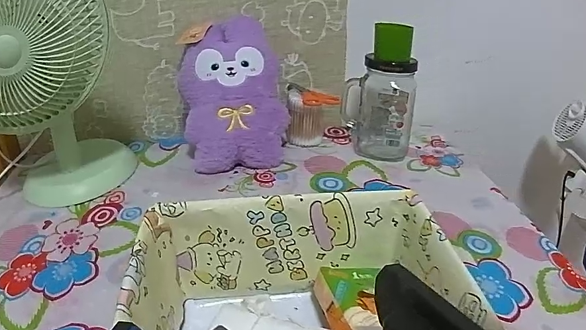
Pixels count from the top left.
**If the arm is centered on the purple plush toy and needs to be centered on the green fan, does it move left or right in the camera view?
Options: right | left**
left

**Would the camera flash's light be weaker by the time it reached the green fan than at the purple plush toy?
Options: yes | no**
no

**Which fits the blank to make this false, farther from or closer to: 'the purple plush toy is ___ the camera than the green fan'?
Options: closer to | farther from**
closer to

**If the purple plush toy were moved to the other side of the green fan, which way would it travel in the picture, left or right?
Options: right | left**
left

